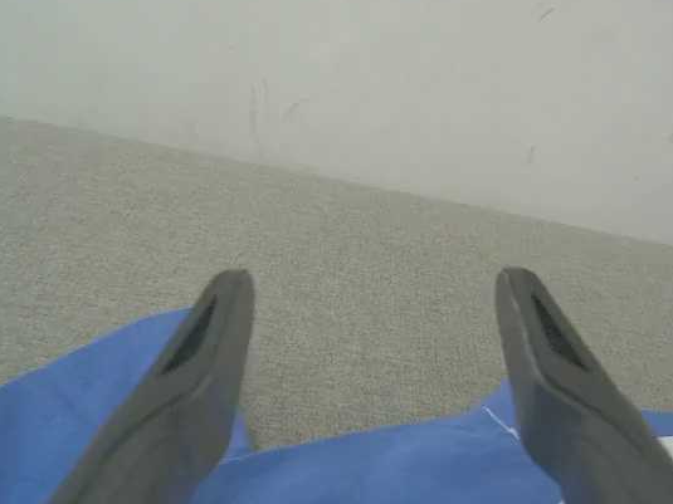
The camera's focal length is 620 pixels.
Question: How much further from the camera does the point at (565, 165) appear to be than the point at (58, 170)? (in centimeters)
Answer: 19.2

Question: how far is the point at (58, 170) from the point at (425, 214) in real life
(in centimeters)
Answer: 23.0

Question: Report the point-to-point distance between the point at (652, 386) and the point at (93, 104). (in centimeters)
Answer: 53.5

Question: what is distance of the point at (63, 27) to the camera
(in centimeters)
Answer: 56.3

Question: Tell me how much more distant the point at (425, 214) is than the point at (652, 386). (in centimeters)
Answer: 13.1

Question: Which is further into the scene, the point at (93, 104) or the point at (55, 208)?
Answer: point at (93, 104)

